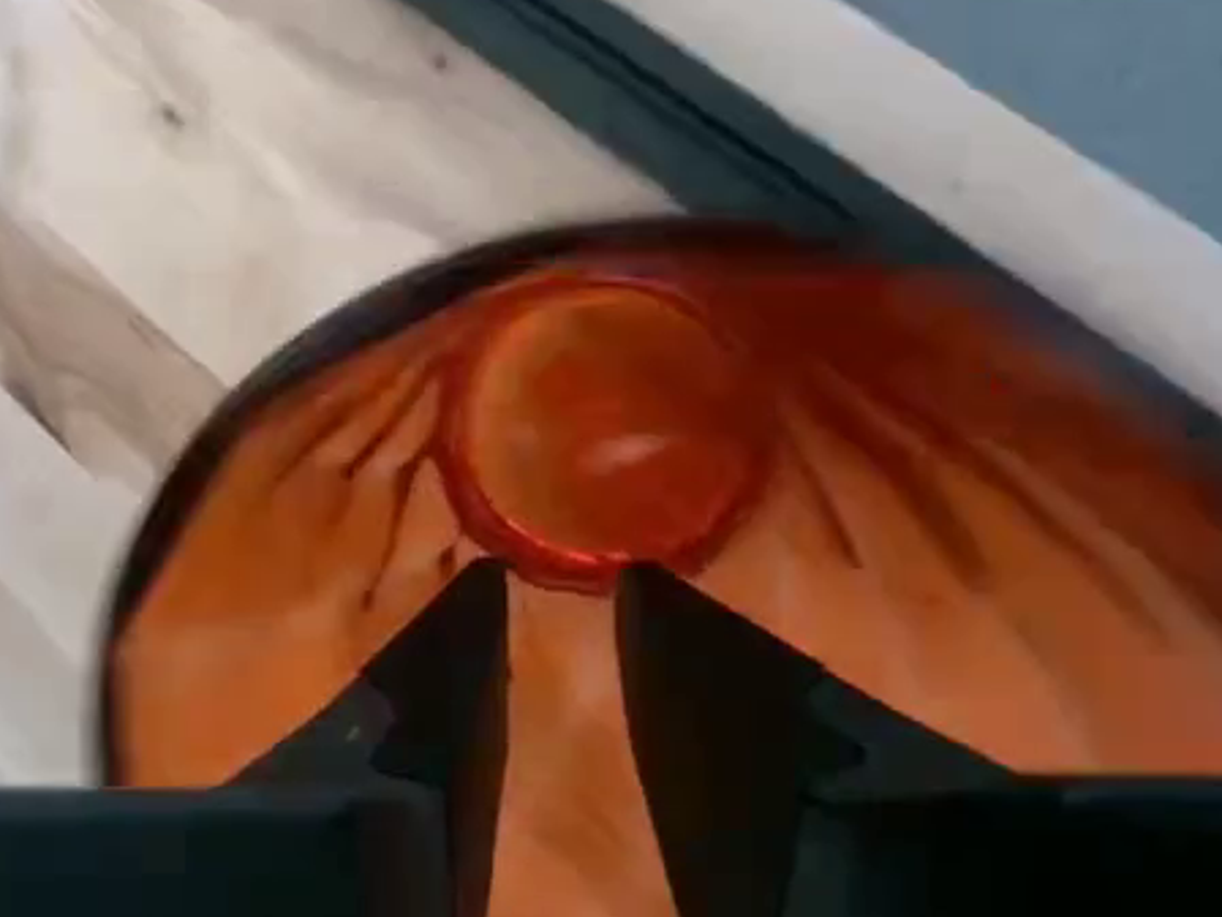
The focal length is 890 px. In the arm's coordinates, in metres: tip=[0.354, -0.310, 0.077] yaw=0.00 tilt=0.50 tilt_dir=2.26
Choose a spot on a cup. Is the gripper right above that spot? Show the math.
Cup: at (681, 548)
Spot straight below the gripper: (655, 549)
Gap right in the picture: about 0.005 m
Gap up in the picture: about 0.000 m
Picture right, in the arm's axes = (cos(yaw), sin(yaw)) = (cos(0.00), sin(0.00)) = (1.000, 0.000)
Picture up, in the arm's axes = (-sin(yaw), cos(yaw)) = (0.000, 1.000)
Move = gap right * picture right + gap up * picture up = 0.005 * (1.000, 0.000) + 0.000 * (0.000, 1.000) = (0.005, 0.000) m
Goal = tip + move = (0.354, -0.310) + (0.005, 0.000) = (0.359, -0.310) m
Length of the move = sqrt(0.005^2 + 0.000^2) = 0.005 m
Lined up (within 0.02 m)? 0.005 < 0.02, so yes
